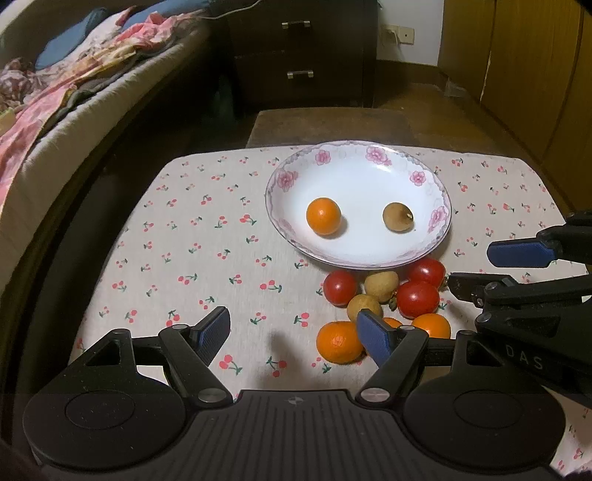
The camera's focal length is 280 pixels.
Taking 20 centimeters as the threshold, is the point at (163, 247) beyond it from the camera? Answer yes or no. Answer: Yes
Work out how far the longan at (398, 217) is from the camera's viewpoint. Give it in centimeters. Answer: 24.4 centimeters.
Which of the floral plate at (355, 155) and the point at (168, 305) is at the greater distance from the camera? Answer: That would be the floral plate at (355, 155).
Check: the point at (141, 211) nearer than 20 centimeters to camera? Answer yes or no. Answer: No
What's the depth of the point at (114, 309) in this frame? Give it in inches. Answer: Roughly 9.0 inches from the viewpoint.
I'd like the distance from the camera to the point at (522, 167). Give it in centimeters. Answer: Approximately 31.0 centimeters.
